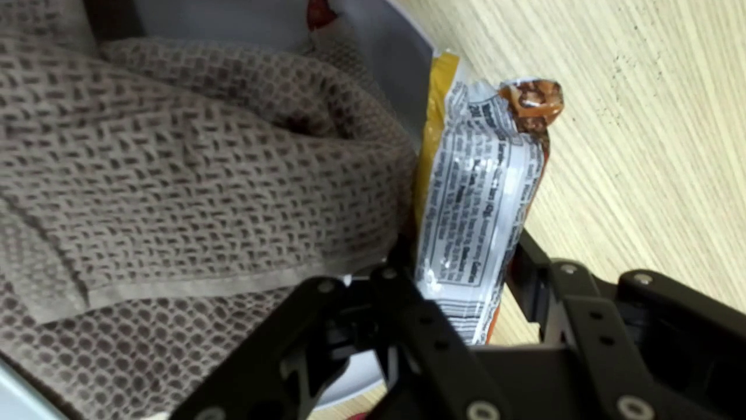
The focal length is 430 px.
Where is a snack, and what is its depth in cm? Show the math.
Pixel: (485, 136)
Edge pixels: (414, 185), (524, 216)
Apparent size = sqrt((524 - 414)^2 + (216 - 185)^2) = 114 px
Actual size ≈ 3.6 cm
Distance = focal length * actual size / apparent size = 430 * 3.6 / 114 = 13.6 cm
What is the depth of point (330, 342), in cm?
11.7
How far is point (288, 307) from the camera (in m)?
0.110
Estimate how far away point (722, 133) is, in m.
0.218
